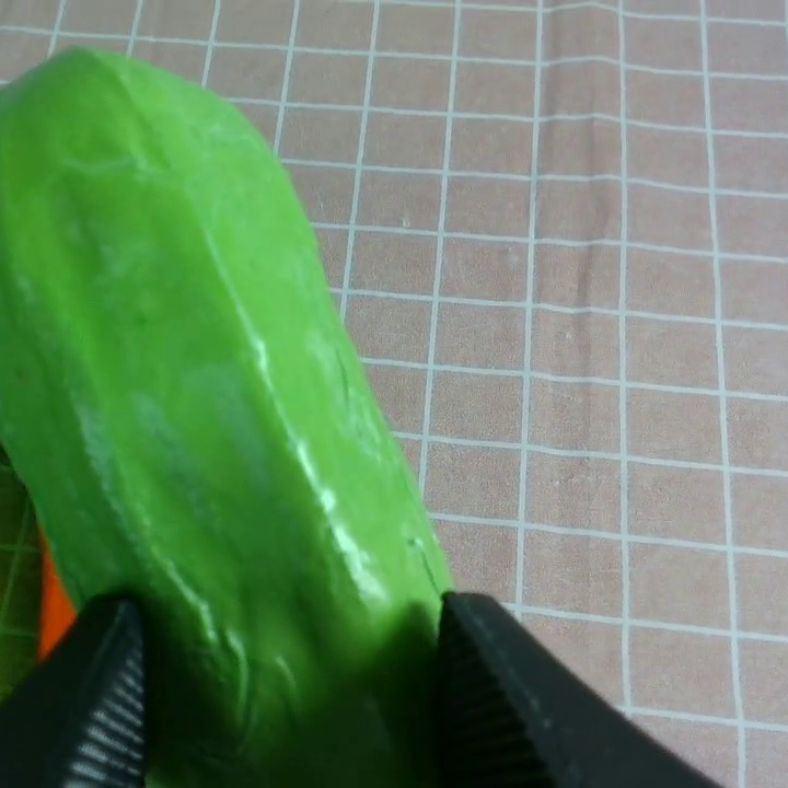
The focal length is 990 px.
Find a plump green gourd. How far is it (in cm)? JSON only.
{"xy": [160, 357], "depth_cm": 10.5}
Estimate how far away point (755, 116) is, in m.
0.54
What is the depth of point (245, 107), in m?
0.56
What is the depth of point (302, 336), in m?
0.11
